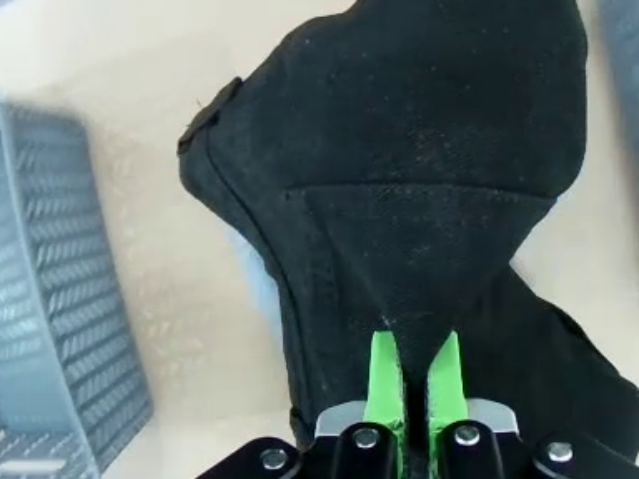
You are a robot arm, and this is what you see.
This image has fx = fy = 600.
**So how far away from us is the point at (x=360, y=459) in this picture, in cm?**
10.4 cm.

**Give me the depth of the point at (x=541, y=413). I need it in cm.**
17.1 cm.

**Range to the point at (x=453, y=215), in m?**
0.135 m.

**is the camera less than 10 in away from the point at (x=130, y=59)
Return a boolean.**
False

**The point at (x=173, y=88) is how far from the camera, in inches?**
19.0 in.

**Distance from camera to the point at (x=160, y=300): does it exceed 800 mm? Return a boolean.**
False

